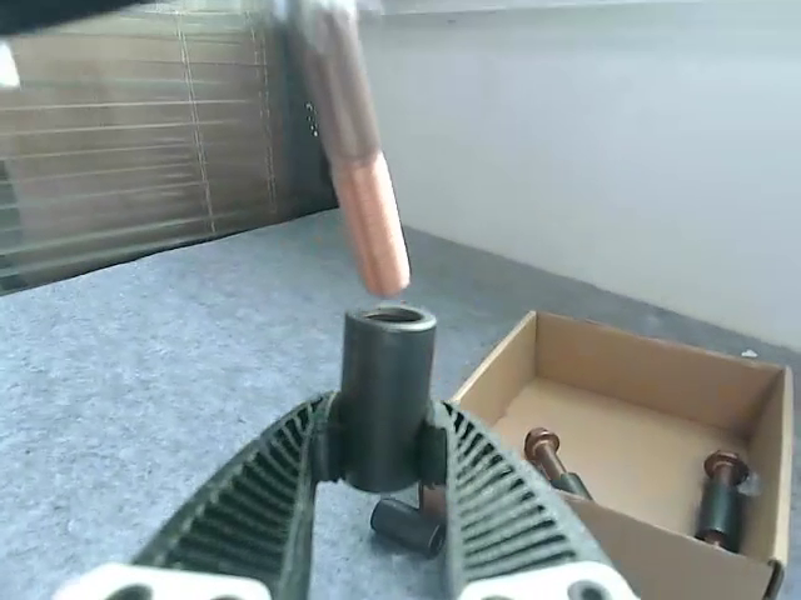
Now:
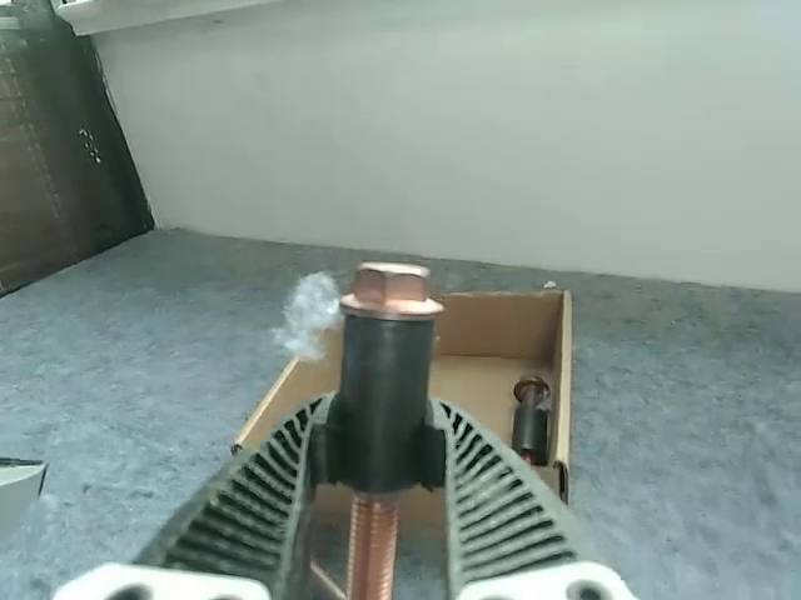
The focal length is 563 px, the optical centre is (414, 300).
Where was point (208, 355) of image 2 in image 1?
hidden
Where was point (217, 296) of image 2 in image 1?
hidden
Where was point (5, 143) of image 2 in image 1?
[244, 105]
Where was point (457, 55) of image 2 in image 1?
[705, 89]
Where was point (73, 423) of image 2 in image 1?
[263, 369]
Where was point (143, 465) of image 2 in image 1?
hidden
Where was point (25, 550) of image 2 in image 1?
[212, 475]
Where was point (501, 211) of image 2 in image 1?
[710, 260]
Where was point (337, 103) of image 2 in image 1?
[556, 117]
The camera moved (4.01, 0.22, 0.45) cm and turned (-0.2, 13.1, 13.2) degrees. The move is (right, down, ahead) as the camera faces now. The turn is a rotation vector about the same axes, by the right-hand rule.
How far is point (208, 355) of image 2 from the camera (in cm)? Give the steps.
Match in image 1: hidden, so can't triangulate
Depth by eye ≈ 44.1 cm
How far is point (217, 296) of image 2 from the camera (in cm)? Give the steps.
Match in image 1: hidden, so can't triangulate
Depth by eye ≈ 53.8 cm
